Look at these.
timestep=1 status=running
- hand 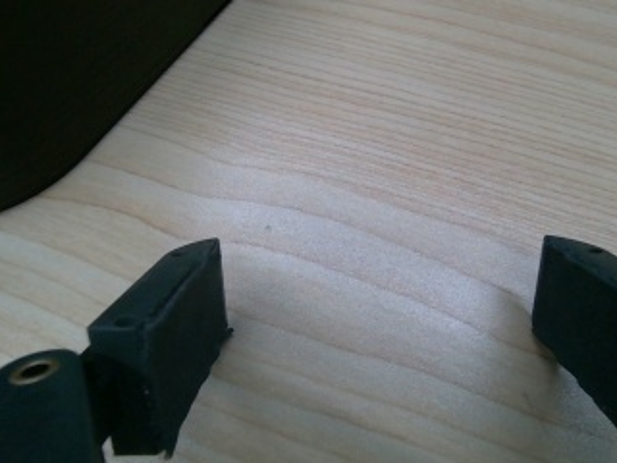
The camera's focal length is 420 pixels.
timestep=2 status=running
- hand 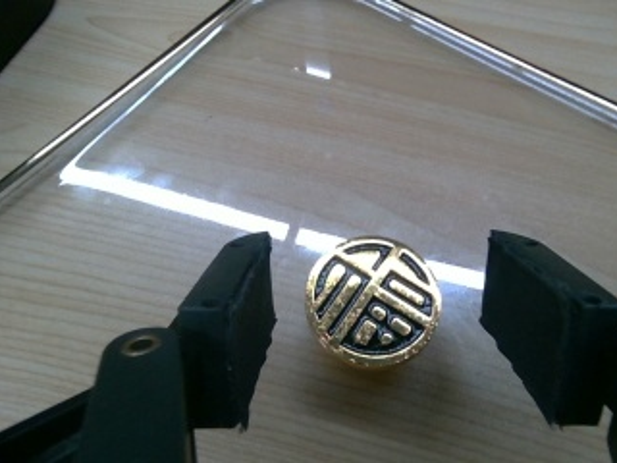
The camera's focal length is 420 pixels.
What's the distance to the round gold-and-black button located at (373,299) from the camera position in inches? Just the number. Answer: 4.0
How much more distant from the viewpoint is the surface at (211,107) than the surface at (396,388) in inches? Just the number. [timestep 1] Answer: 1.9
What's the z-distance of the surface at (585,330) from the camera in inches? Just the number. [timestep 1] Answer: 2.7
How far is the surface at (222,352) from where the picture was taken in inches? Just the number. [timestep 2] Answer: 2.7
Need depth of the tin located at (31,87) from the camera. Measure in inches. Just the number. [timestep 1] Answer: 4.4
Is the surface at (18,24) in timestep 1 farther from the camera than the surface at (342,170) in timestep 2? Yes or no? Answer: No.
